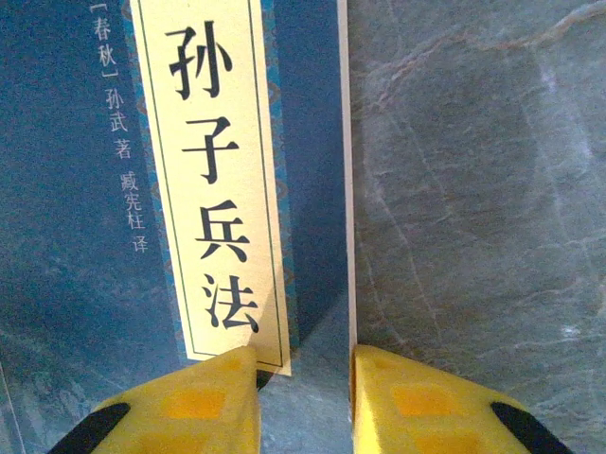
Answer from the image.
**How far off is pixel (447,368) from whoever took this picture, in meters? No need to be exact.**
From the viewpoint of this photo, pixel (447,368) is 0.08 m away.

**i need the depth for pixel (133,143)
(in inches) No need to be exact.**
The estimated depth of pixel (133,143) from the camera is 3 in.

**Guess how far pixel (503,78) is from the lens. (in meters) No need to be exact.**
From the lens, pixel (503,78) is about 0.06 m away.

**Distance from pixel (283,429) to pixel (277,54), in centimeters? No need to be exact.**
A string stretched from pixel (277,54) to pixel (283,429) would measure 9 cm.

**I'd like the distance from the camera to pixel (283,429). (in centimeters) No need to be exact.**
Pixel (283,429) has a depth from the camera of 10 cm.

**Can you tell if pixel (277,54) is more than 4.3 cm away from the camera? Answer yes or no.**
yes

